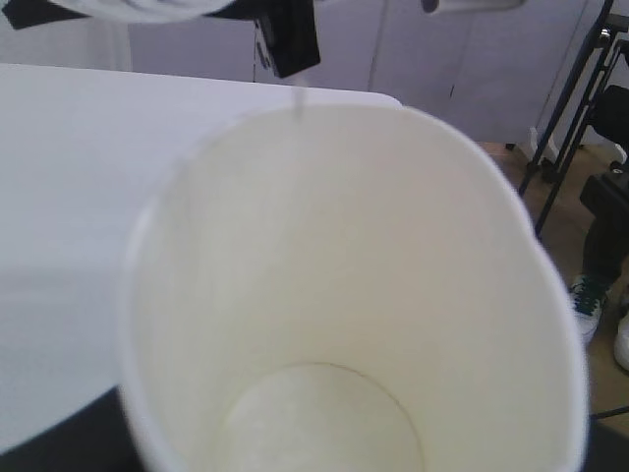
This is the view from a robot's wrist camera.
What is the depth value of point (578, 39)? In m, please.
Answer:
About 1.743 metres
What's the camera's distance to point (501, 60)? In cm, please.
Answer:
About 174.5 centimetres
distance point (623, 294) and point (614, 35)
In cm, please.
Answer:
About 74.1 centimetres
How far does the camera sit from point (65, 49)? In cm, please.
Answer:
About 102.9 centimetres
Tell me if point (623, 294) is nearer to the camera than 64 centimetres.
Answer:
No
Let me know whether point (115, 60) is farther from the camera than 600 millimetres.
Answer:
Yes
